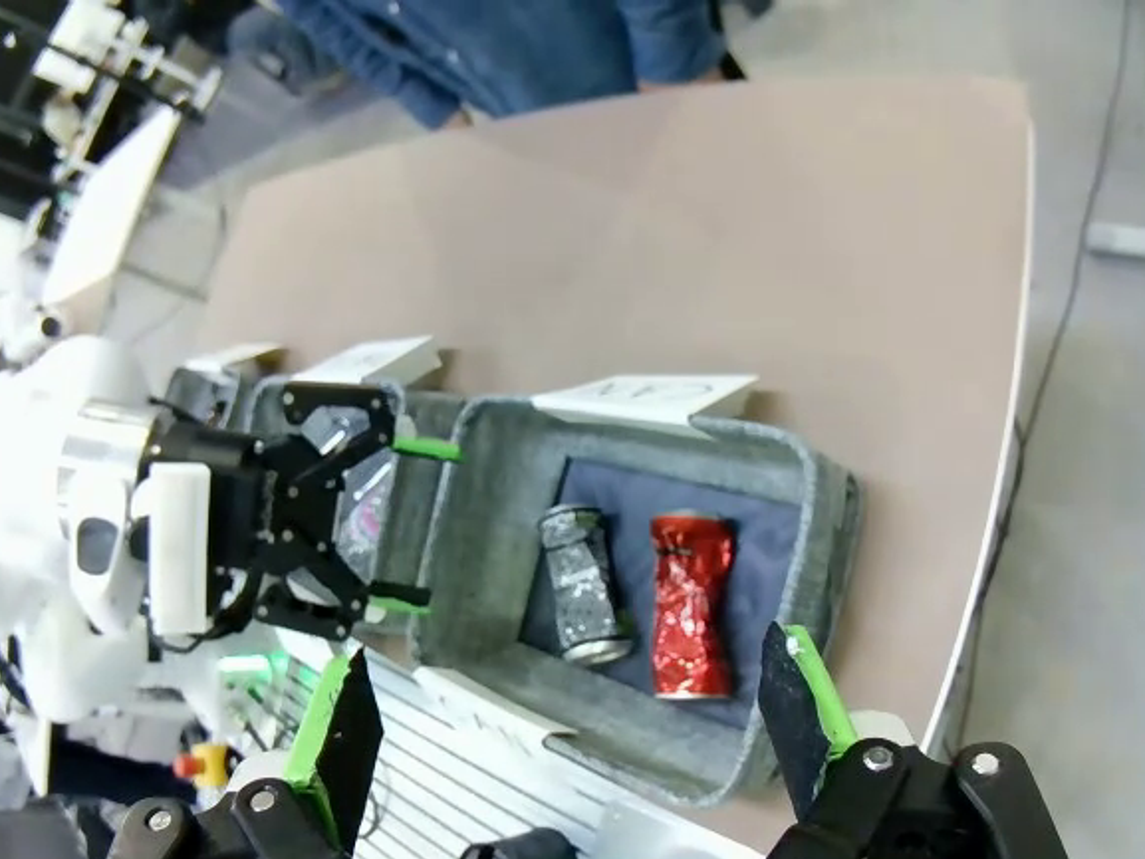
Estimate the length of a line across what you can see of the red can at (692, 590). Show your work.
True size ≈ 12.4 cm
Edges: (692, 512), (692, 697)
Size in pixels = 697 - 512 = 185 px
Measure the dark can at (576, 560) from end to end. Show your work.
True size ≈ 12.3 cm
Edges: (563, 504), (600, 662)
Size in pixels = sqrt((600 - 563)^2 + (662 - 504)^2) = 162 px
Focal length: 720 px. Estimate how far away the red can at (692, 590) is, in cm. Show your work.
Distance from the camera = focal length * true size / size in pixels = 720 * 12.4 / 185 = 48.3 cm
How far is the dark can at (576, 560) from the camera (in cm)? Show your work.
Distance from the camera = focal length * true size / size in pixels = 720 * 12.3 / 162 = 54.7 cm
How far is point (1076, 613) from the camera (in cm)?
93.0
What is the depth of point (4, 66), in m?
3.003
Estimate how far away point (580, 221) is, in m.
0.651
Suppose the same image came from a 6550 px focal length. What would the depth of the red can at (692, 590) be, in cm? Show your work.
Distance from the camera = focal length * true size / size in pixels = 6550 * 12.4 / 185 = 439.0 cm
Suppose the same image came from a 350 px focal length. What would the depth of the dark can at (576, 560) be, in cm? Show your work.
Distance from the camera = focal length * true size / size in pixels = 350 * 12.3 / 162 = 26.6 cm
